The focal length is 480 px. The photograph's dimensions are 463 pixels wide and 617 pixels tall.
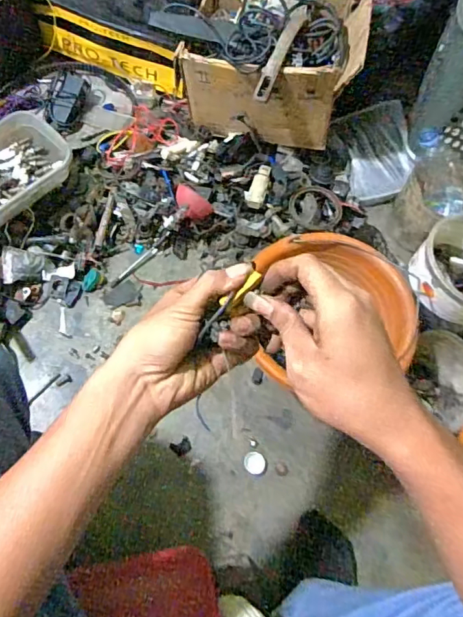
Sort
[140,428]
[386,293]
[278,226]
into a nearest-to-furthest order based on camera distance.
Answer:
[140,428], [386,293], [278,226]

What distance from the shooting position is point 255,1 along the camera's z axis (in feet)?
2.74

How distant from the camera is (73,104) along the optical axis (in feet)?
3.17

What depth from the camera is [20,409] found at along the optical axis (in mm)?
425

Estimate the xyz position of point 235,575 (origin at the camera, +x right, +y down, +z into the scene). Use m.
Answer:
(-0.005, 0.368, 0.770)

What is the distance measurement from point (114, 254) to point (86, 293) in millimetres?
92

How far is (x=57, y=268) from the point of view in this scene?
2.812 feet

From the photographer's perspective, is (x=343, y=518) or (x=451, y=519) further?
(x=343, y=518)

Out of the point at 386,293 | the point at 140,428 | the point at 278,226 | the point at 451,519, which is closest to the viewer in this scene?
the point at 451,519

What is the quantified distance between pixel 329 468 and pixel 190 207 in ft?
1.59

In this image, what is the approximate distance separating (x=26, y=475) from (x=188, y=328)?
14.8cm

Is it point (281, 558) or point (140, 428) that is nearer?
point (140, 428)

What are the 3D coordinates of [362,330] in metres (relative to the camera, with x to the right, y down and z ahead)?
(0.079, 0.010, 0.327)

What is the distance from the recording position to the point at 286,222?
35.07 inches

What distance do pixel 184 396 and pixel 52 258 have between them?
583 mm

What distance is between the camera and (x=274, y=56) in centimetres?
73.7

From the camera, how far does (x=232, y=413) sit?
2.758 ft

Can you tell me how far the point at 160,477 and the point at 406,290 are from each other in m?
0.47

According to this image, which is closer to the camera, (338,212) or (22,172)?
(22,172)

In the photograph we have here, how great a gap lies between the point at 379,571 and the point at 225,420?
0.29 m

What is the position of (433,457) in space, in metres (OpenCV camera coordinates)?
(0.117, 0.084, 0.329)

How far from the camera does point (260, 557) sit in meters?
0.78

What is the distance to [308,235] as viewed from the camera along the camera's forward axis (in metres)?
0.78
